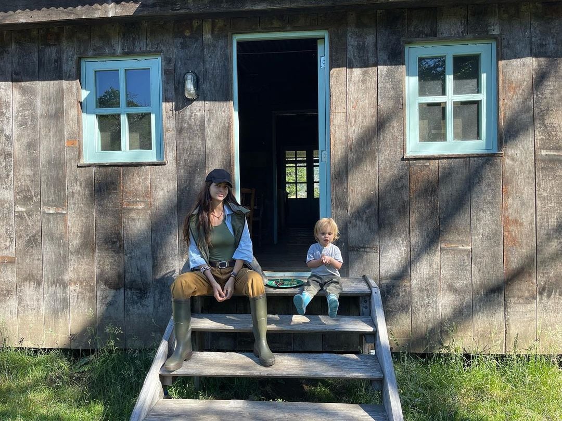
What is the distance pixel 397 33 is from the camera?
11.8ft

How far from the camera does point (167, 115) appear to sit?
3797 millimetres

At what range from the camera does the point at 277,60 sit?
7.30 meters

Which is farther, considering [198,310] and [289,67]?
[289,67]

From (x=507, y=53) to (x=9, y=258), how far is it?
14.7 ft

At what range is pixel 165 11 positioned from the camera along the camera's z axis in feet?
11.6

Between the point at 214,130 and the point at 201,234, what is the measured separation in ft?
3.40

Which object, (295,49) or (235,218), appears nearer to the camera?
(235,218)

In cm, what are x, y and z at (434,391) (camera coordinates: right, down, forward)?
(111, 130, 326)

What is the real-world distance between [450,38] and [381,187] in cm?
129

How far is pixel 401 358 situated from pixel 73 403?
8.26 ft

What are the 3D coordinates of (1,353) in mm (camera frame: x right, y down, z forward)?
(-2393, 1227, 3869)

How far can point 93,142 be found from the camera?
3920mm

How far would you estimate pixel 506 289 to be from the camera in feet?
11.7

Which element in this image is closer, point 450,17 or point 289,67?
point 450,17

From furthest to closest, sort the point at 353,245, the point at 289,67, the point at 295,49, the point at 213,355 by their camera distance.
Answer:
the point at 289,67 → the point at 295,49 → the point at 353,245 → the point at 213,355

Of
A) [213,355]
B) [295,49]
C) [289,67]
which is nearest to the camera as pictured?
[213,355]

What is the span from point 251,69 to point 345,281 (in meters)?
5.20

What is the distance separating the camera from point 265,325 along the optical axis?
2.99m

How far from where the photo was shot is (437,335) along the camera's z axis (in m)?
3.64

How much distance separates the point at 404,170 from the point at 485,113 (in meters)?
0.78

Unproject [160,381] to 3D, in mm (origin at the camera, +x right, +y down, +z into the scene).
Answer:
(-768, 1089, 2871)

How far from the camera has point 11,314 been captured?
397 centimetres
